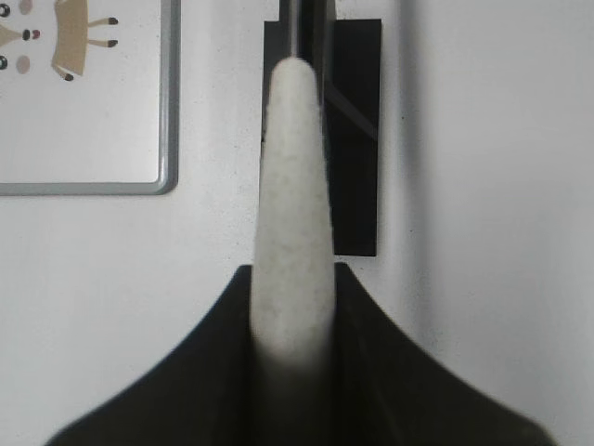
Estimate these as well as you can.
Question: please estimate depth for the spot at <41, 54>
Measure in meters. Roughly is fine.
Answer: Maybe 0.33 meters.

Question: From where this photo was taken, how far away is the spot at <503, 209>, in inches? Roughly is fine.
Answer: It's roughly 12 inches from the lens.

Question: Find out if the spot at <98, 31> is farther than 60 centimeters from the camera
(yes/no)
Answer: no

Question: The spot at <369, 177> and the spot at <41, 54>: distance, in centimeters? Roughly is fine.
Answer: approx 25 centimeters

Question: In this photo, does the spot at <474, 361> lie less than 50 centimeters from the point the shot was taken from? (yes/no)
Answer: yes

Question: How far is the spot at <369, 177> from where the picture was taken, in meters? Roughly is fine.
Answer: Depth: 0.30 meters.

